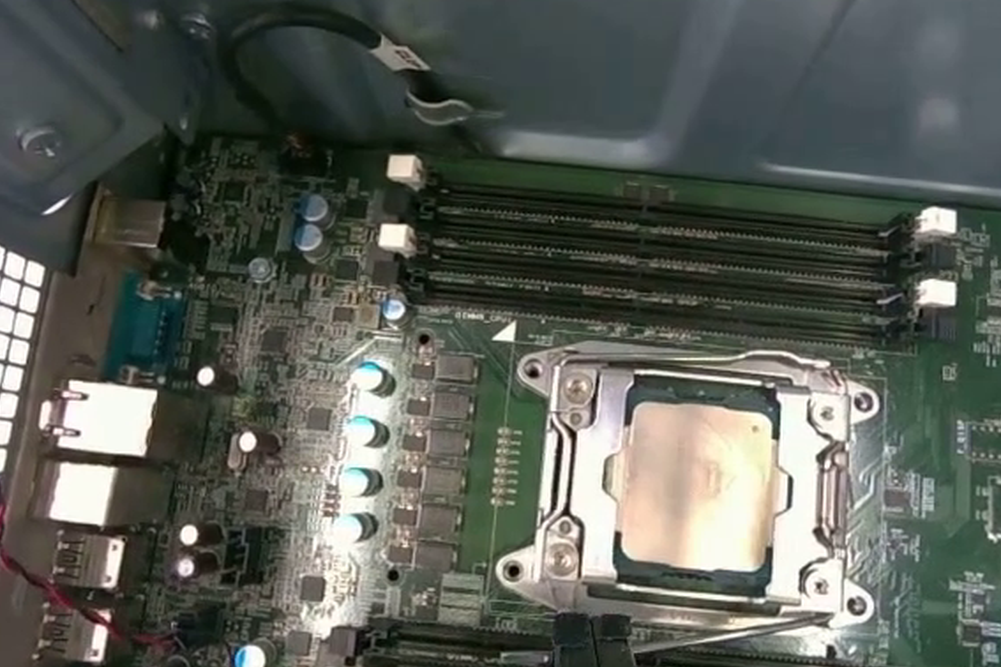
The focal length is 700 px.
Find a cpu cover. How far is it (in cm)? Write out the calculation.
Position in the image: (587, 459)
Edge pixels: (540, 487), (846, 500)
Size in pixels = √((846 − 540)² + (500 − 487)²) = 306 px
Actual size ≈ 8.3 cm
Distance = focal length × actual size ÷ size in pixels = 700 × 8.3 ÷ 306 = 19.0 cm
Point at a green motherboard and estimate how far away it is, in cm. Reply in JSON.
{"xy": [251, 297], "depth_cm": 20.2}
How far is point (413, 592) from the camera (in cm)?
18.9
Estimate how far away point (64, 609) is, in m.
0.17
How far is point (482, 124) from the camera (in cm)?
20.0
